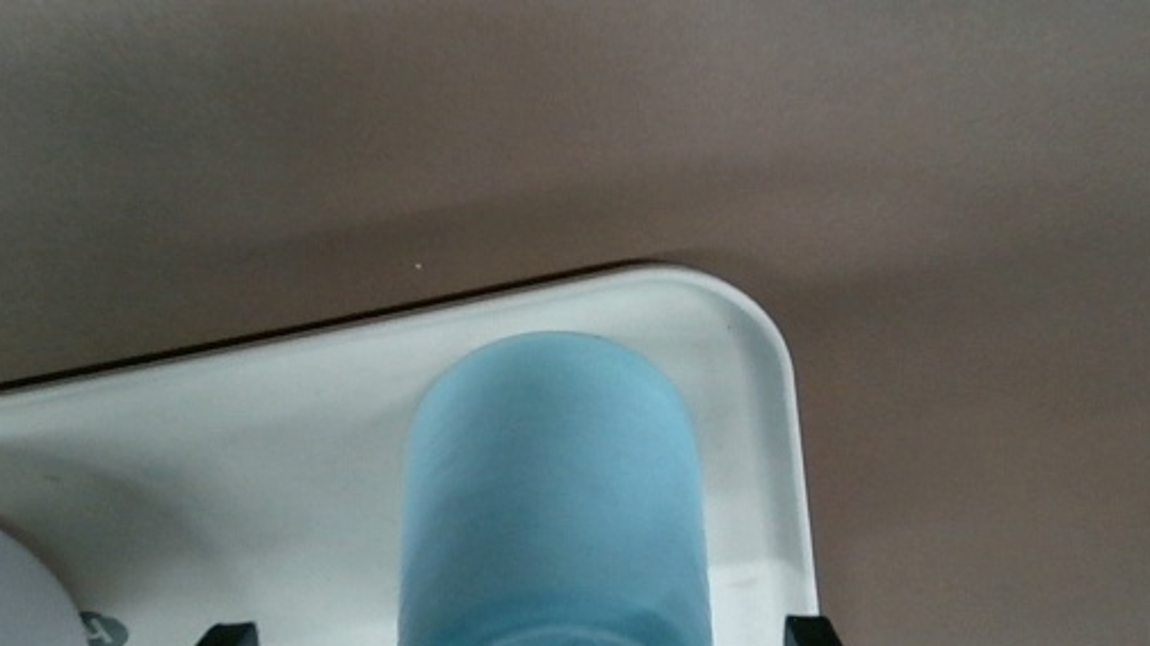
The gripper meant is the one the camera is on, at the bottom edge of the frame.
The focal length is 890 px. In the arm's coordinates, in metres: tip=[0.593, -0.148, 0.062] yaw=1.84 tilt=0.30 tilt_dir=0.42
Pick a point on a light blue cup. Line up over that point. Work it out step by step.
Light blue cup: pixel (557, 612)
Spot straight below the gripper: (526, 636)
Gap right in the image ~ 0.006 m
Gap up in the image ~ 0.022 m
Image right, in the arm's axes = (cos(yaw), sin(yaw)) = (cos(1.84), sin(1.84)) = (-0.266, 0.964)
Image up, in the arm's axes = (-sin(yaw), cos(yaw)) = (-0.964, -0.266)
Move = gap right * image right + gap up * image up = 0.006 * (-0.266, 0.964) + 0.022 * (-0.964, -0.266) = (-0.023, 0.000) m
Target = tip + move = (0.593, -0.148) + (-0.023, 0.000) = (0.570, -0.148) m
Distance to move = sqrt((-0.023)**2 + 0.000**2) = 0.023 m
Lined up already (within 0.02 m)? 0.023 >= 0.02, so no
